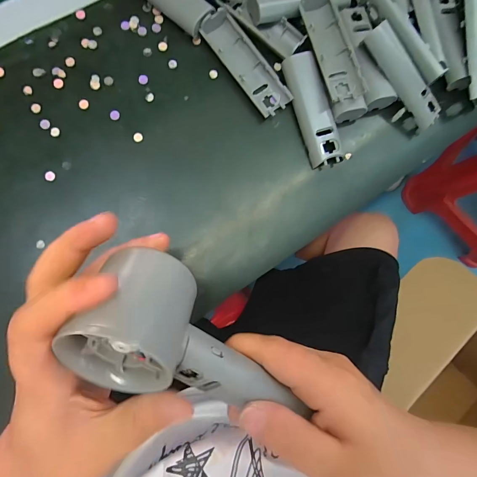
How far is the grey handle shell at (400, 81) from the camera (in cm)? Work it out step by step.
Edges: (373, 29), (433, 123)
Physical span: about 10.5 cm
Span in pixels = sqrt((433 - 373)^2 + (123 - 29)^2) = 112 px
Focal length: about 310 px
Distance from the camera = focal length * physical span / span in pixels = 310 * 10.5 / 112 = 29.1 cm
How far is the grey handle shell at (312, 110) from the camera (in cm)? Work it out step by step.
Edges: (295, 53), (328, 164)
Physical span: about 10.8 cm
Span in pixels = sqrt((328 - 295)^2 + (164 - 53)^2) = 116 px
Distance from the camera = focal length * physical span / span in pixels = 310 * 10.8 / 116 = 28.9 cm
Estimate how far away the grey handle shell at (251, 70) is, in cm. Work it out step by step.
Edges: (209, 14), (282, 108)
Physical span: about 11.2 cm
Span in pixels = sqrt((282 - 209)^2 + (108 - 14)^2) = 119 px
Distance from the camera = focal length * physical span / span in pixels = 310 * 11.2 / 119 = 29.2 cm
